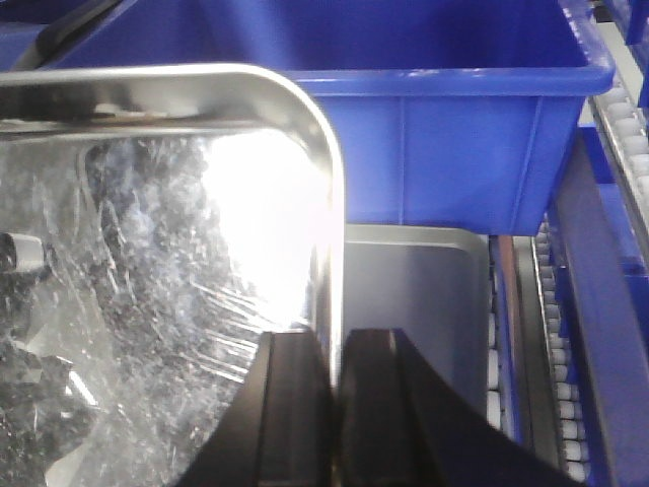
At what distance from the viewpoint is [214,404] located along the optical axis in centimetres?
16.8

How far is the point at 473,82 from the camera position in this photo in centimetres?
33.8

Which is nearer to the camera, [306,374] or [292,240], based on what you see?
[306,374]

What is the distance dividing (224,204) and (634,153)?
438 mm

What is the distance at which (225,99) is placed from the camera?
0.17m

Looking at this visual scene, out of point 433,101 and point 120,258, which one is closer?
point 120,258

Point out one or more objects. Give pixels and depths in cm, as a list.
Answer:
- blue bin [456, 141]: 39.6 cm

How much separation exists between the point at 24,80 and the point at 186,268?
0.279 ft

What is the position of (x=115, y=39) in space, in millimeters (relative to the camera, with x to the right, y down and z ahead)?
(-208, -188, 504)

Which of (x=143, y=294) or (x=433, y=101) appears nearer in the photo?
(x=143, y=294)

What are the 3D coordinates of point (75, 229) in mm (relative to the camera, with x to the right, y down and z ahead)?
(-89, 1, 182)

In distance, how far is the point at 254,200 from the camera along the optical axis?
0.552 feet

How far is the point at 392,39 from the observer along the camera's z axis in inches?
26.79

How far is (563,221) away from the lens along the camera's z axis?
1.361ft

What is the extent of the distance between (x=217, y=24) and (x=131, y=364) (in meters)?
0.62

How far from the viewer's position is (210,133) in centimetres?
17.9

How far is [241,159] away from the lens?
6.80 inches

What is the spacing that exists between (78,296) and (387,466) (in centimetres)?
14.1
